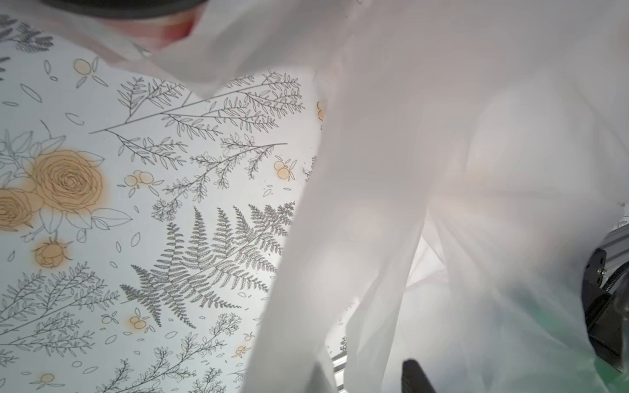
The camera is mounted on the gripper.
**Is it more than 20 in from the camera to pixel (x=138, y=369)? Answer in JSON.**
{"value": false}

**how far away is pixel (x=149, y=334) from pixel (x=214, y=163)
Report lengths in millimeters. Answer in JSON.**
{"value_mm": 161}

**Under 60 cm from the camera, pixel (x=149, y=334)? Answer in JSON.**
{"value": true}

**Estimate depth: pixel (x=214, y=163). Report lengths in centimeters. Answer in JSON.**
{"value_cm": 26.0}

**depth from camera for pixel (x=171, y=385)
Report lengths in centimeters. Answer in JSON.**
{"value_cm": 30.4}

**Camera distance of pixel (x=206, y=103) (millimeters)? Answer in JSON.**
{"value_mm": 248}

